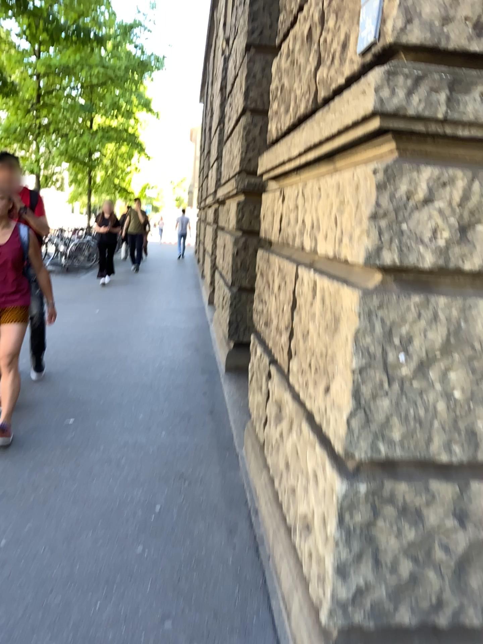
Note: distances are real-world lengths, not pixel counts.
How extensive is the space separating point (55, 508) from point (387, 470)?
175 cm

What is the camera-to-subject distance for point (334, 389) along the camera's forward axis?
1.52 meters

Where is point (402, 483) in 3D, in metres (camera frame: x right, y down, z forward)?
(0.44, 0.44, 1.46)

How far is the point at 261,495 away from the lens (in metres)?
2.52

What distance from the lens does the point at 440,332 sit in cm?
138

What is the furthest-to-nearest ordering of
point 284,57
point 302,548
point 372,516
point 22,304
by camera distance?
point 22,304 > point 284,57 > point 302,548 > point 372,516

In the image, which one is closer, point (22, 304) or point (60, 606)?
point (60, 606)

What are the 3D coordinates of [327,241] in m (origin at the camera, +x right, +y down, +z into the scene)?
(0.26, -0.24, 1.63)

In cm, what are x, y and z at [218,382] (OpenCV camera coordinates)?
(-21, 55, 474)

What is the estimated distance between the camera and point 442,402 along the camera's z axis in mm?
1418

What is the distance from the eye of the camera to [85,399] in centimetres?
403

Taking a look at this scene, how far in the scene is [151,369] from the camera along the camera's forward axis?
16.2 feet

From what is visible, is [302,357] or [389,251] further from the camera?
[302,357]

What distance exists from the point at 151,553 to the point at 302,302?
4.12ft

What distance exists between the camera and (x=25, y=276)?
3.45m

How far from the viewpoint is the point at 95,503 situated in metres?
2.62

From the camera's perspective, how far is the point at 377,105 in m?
1.23

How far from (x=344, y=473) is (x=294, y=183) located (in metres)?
1.21

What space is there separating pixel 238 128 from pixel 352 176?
3.79 meters

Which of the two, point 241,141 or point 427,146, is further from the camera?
point 241,141

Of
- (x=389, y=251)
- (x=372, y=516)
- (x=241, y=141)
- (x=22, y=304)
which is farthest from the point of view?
(x=241, y=141)

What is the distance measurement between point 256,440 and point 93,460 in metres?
0.97

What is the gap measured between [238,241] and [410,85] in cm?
378
